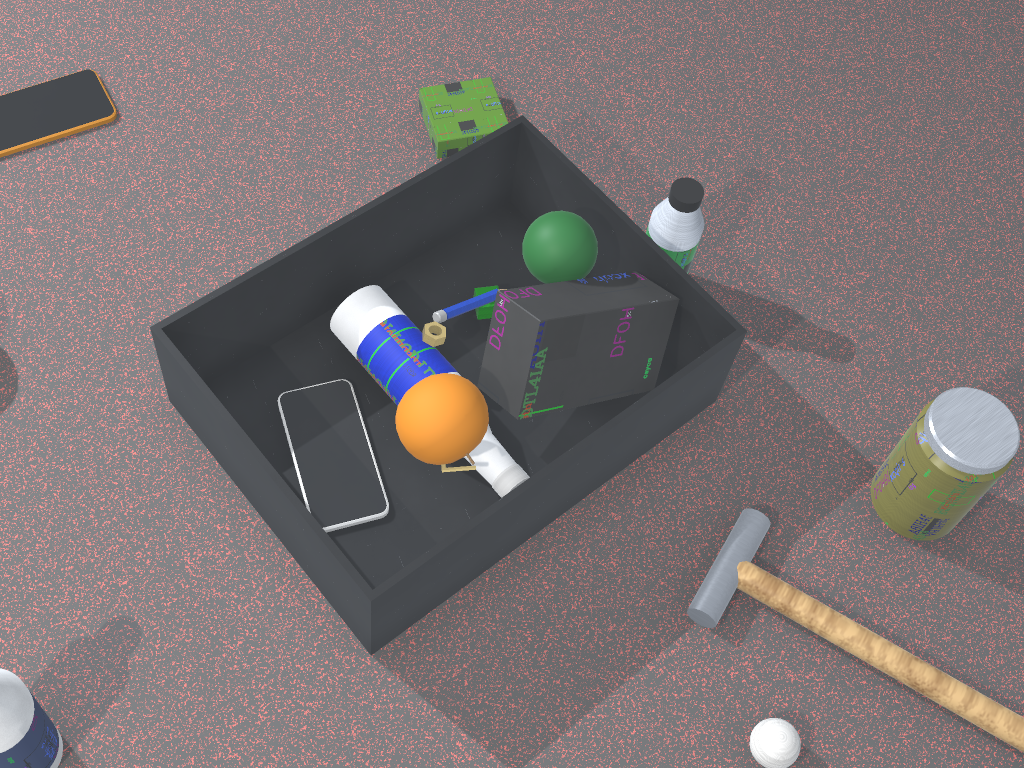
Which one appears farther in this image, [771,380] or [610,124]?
[610,124]

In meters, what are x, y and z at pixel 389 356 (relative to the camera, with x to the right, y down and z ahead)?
(-0.107, -0.024, 1.138)

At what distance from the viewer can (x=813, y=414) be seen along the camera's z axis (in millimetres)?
1216

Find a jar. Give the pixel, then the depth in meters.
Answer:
[945, 463], 1.053 meters

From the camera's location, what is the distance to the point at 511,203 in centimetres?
130.8

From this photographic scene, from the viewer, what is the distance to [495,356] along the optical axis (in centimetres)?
109.7

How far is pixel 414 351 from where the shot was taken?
1.137m

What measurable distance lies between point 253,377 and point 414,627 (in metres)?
0.279

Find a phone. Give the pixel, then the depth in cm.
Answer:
[333, 455], 113.5 cm

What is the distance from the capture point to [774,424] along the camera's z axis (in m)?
1.207

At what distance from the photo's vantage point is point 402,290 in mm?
1242

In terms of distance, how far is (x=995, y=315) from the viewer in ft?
4.251

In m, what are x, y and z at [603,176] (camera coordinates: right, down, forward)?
(0.095, -0.215, 1.342)

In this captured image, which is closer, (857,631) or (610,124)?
(857,631)

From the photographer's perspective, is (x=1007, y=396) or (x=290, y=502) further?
(x=1007, y=396)

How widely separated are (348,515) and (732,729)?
14.35 inches

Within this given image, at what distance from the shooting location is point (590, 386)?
1125mm

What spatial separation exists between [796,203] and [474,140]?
34.0 cm

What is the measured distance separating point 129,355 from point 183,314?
0.463ft
